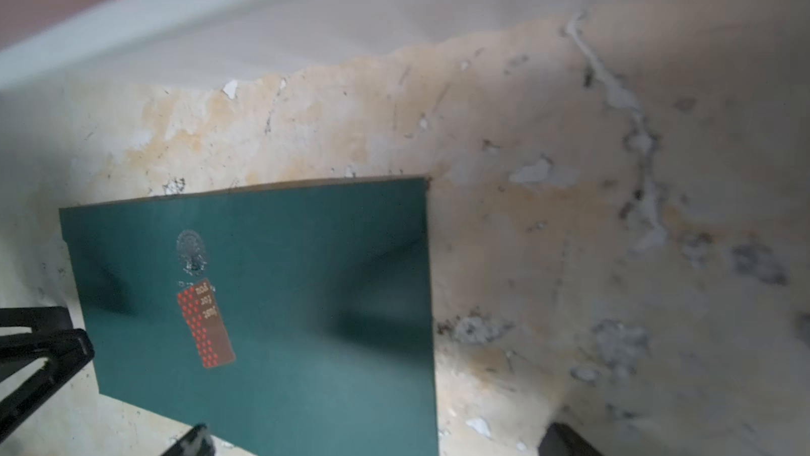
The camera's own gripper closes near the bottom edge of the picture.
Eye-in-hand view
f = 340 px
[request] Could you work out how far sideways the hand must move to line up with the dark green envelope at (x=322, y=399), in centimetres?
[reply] left by 1.8cm
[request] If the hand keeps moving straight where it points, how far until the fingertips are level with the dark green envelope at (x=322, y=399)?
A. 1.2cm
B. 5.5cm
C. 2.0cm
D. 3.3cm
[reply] D.
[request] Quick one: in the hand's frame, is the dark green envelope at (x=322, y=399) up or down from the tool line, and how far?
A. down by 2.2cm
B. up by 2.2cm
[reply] A.
